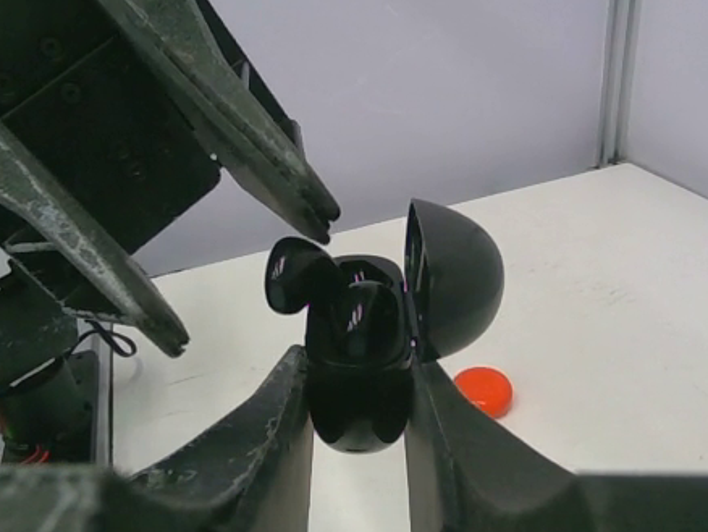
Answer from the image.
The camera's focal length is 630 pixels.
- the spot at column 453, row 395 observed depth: 11.0 centimeters
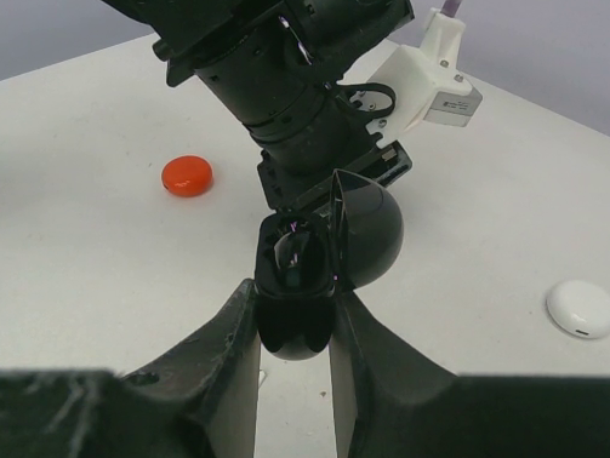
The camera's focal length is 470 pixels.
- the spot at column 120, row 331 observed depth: 35.1 centimeters
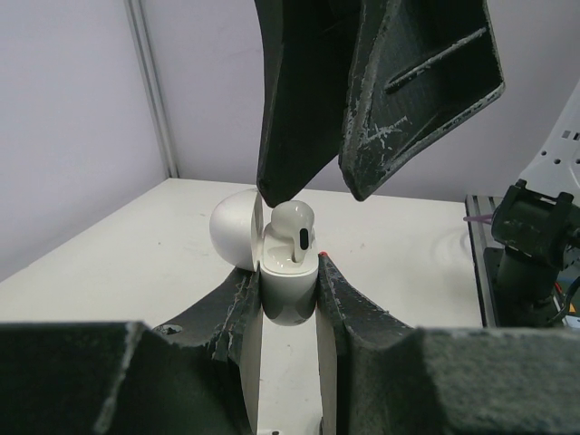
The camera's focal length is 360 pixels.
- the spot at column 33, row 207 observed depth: 62.1 centimeters
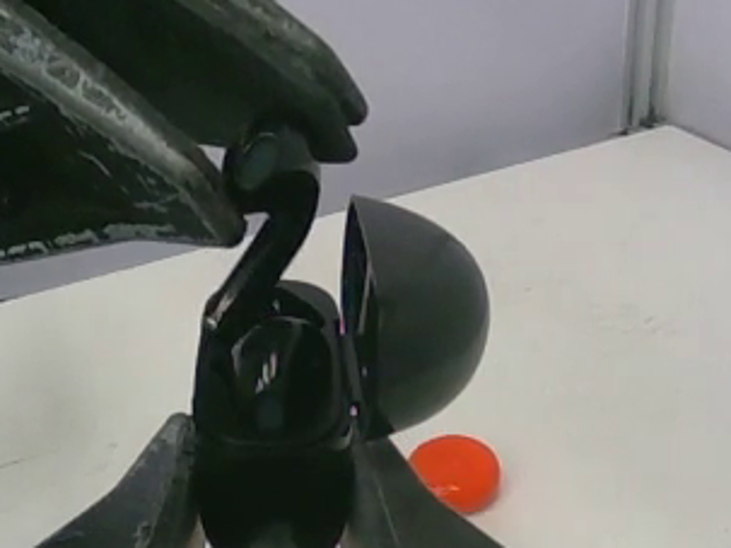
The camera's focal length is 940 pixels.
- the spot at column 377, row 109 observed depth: 87.5 centimeters
